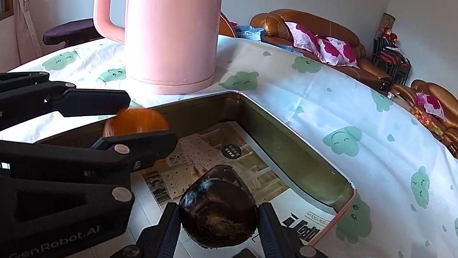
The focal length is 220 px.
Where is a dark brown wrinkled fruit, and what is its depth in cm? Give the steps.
Pixel: (217, 206)
Endpoints: (188, 235), (248, 189)
Size in pixels = √((248 − 188)² + (235 − 189)²) = 76 px
Actual size ≈ 4.0 cm
Depth = focal length × actual size / size in pixels = 220 × 4.0 / 76 = 11.6 cm
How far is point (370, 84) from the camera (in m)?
2.287
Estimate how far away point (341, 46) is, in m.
2.304
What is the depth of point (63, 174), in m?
0.068
